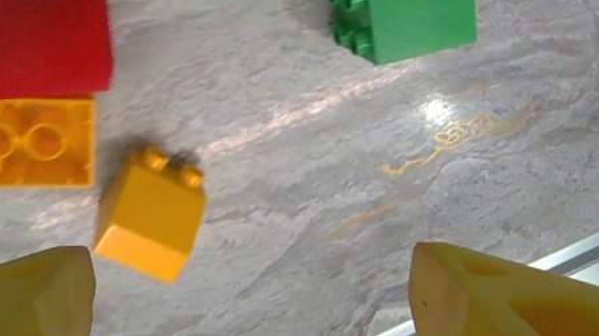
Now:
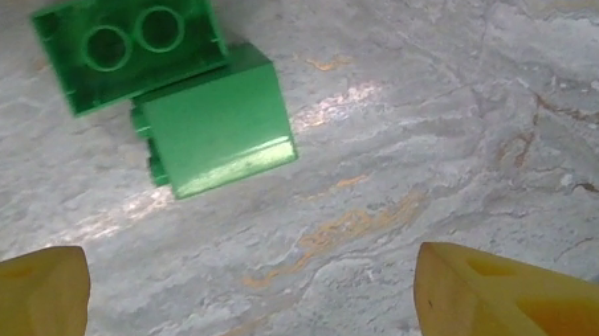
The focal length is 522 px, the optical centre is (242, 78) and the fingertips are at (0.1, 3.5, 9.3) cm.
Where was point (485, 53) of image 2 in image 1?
out of view
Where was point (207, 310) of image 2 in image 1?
[349, 191]
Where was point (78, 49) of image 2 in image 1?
out of view
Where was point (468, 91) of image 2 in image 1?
[590, 16]
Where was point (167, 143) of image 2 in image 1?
[379, 13]
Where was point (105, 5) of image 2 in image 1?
out of view
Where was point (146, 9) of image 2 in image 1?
out of view
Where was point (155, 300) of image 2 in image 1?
[308, 178]
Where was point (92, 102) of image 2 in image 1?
out of view
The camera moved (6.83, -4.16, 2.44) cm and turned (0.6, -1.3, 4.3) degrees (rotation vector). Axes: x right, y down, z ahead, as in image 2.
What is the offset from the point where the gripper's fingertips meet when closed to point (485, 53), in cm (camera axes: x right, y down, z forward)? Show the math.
Match in image 1: out of view, so can't triangulate
Estimated depth ~ 19.4 cm
Right of the camera = (x - centre x) * depth / focal length = (485 - 242) * 19.4 / 522 = 9.0 cm
Down from the camera = (y - centre y) * depth / focal length = (53 - 78) * 19.4 / 522 = -0.9 cm
Offset = (right, down, depth) - fingertips = (9.0, -0.9, 19.4) - (0.1, 3.5, 9.3) = (8.9, -4.4, 10.1) cm
Between the fingers? no
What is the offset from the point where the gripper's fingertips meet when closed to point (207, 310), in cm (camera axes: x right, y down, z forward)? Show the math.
Match in image 1: (349, 191)
Lens distortion: small
Corrected for the turn = (349, 191) rotated by (-0.6, 1.3, -4.3) degrees = (370, 188)
Parallax in x = 370 - 207 = 163 px
Pixels from centre = 370 - 242 = 128 px
Depth = (focal length * move right - pixels from centre * move ahead) / parallax = (522 * 6.83 - 128 * 2.44) / 163 = (3565.26 - 312.32) / 163 = 3252.94 / 163 = 20.0 cm
Right of the camera = (x - centre x) * depth / focal length = (207 - 242) * 20.0 / 522 = -1.3 cm
Down from the camera = (y - centre y) * depth / focal length = (310 - 78) * 20.0 / 522 = 8.9 cm
Offset = (right, down, depth) - fingertips = (-1.3, 8.9, 20.0) - (0.1, 3.5, 9.3) = (-1.4, 5.4, 10.7) cm
Between the fingers? no
